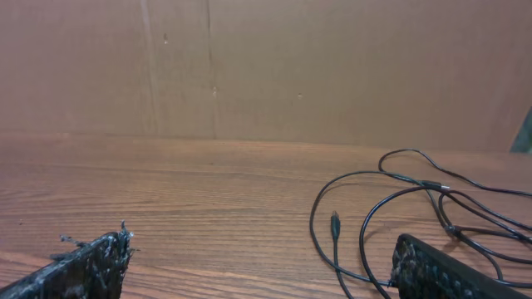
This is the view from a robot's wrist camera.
* **the small black plug at [335, 218] ahead of fingertips along the approach axis:** 23.2 centimetres
* **the small black plug at [335, 218] left/right of gripper:** right
